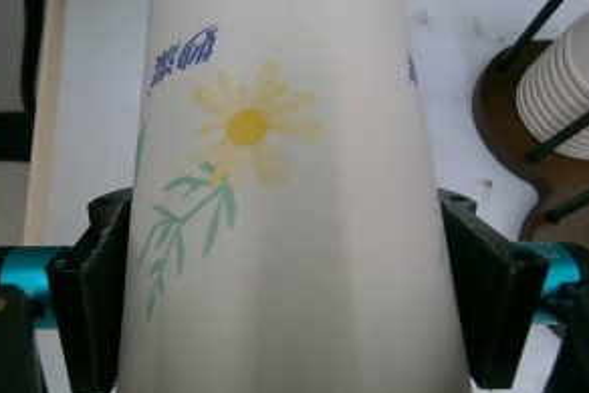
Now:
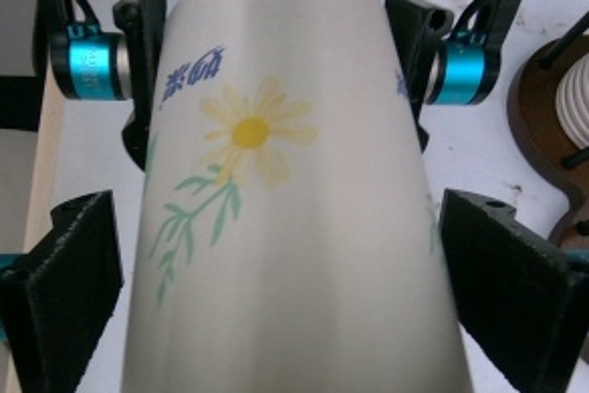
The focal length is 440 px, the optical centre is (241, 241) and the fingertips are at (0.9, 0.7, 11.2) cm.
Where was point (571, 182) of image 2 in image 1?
[537, 174]
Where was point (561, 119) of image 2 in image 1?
[522, 117]
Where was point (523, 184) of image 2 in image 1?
[493, 179]
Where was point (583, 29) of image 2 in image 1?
[533, 33]
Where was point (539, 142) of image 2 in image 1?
[504, 139]
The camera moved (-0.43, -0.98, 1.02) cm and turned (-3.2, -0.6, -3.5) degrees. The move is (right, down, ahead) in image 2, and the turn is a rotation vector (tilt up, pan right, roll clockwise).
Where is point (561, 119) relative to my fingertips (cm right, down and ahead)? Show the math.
In image 1: (522, 117)
Lens distortion: small
Without the rotation = (522, 117) rotated by (3.2, 0.6, 3.5) degrees = (541, 107)
Shift in x = 541 - 561 = -20 px
Pixels from centre = 541 - 241 = 300 px
Depth = (focal length · move right - pixels from centre · move ahead) / shift = (440 · (-0.43) - 300 · 1.02) / (-20) = (-189.2 - 306) / (-20) = -495.2 / (-20) = 24.8 cm
Right of the camera ≈ 18.3 cm
Down from the camera ≈ -6.9 cm
From the fingertips = (right, down, depth) - fingertips = (18.3, -6.9, 24.8) - (0.9, 0.7, 11.2) = (17.4, -7.6, 13.6) cm
Between the fingers? no
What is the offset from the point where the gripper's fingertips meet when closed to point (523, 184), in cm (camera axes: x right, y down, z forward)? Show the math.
In image 1: (493, 179)
Lens distortion: small
Without the rotation = (493, 179) rotated by (3.2, 0.6, 3.5) degrees = (505, 169)
Shift in x = 505 - 523 = -18 px
Pixels from centre = 505 - 241 = 264 px
Depth = (focal length · move right - pixels from centre · move ahead) / shift = (440 · (-0.43) - 264 · 1.02) / (-18) = (-189.2 - 269.28) / (-18) = -458.48 / (-18) = 25.5 cm
Right of the camera = (x - centre x) · depth / focal length = (523 - 241) · 25.5 / 440 = 16.3 cm
Down from the camera = (y - centre y) · depth / focal length = (184 - 241) · 25.5 / 440 = -3.3 cm
From the fingertips = (right, down, depth) - fingertips = (16.3, -3.3, 25.5) - (0.9, 0.7, 11.2) = (15.4, -4.0, 14.3) cm
Between the fingers? no
